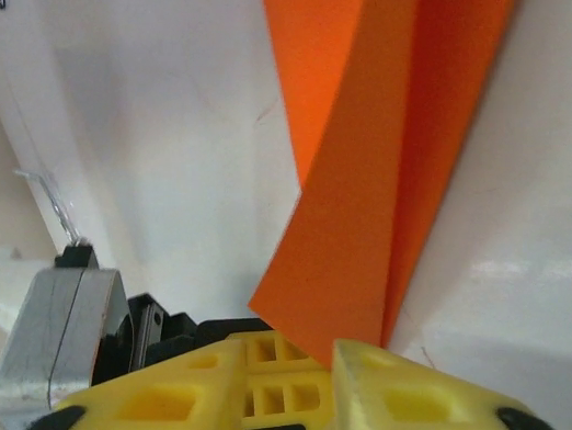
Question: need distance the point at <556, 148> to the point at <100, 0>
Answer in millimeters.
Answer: approximately 246 millimeters

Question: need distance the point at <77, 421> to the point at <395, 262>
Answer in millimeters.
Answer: approximately 99 millimeters

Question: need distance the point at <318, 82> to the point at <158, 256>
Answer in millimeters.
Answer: approximately 230 millimeters

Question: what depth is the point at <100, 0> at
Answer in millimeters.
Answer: approximately 241 millimeters

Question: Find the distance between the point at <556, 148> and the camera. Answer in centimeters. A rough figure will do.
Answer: approximately 10 centimeters

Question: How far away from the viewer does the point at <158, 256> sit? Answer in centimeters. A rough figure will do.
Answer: approximately 32 centimeters

